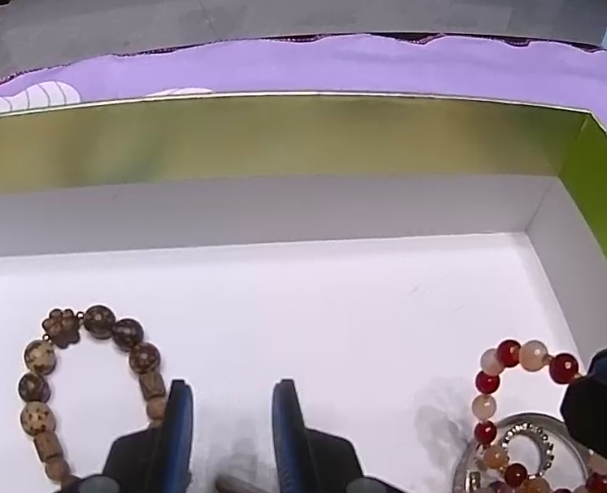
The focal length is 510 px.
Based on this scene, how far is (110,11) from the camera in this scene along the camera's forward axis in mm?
1259

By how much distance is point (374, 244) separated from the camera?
0.21 meters

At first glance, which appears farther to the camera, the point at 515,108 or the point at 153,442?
the point at 515,108

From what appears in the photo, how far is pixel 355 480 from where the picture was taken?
0.08 meters

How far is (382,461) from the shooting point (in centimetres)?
15.6

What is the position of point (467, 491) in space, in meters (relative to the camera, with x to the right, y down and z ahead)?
(0.055, 0.077, 0.144)

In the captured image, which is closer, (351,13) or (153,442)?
(153,442)

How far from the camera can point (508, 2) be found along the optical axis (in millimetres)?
1665

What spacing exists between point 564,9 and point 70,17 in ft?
6.09

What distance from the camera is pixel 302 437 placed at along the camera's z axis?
97 mm

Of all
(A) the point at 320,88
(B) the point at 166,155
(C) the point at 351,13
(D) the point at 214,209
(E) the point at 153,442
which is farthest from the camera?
(C) the point at 351,13

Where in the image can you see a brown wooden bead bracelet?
(80, 378)

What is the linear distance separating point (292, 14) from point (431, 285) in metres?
1.31

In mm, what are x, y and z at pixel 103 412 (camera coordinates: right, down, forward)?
(-66, 56, 154)

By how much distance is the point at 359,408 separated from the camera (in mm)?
167

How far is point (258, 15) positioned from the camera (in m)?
1.30

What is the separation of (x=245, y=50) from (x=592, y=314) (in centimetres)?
25.1

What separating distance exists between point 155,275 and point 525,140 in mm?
153
